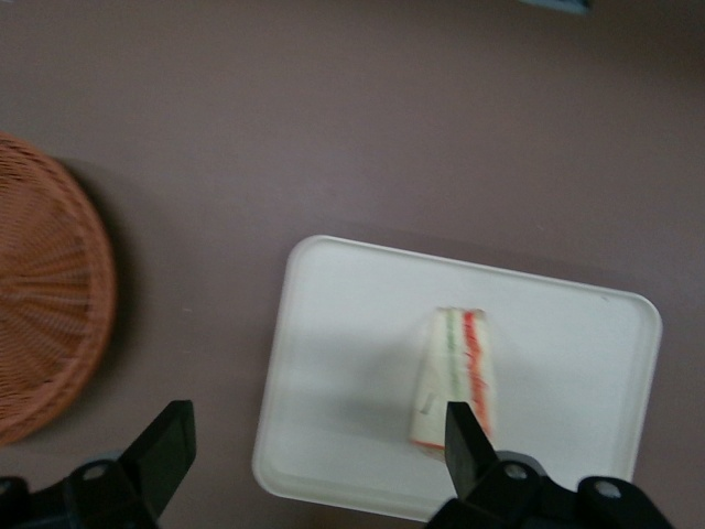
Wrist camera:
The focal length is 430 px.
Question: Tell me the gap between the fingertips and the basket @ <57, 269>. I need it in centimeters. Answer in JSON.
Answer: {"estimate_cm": 37.8}

